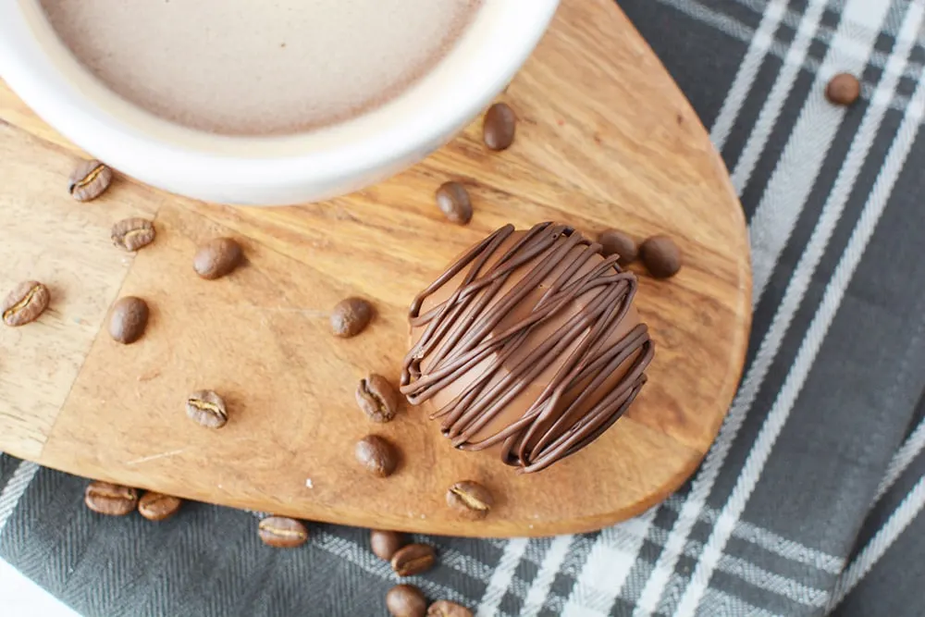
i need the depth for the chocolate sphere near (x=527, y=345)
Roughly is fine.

Roughly 30 cm

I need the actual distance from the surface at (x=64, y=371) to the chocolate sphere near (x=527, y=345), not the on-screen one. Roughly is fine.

Roughly 10 cm

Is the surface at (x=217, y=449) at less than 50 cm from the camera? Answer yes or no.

Yes

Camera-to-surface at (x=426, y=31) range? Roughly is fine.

Roughly 28 cm

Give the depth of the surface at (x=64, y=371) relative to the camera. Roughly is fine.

Roughly 32 cm

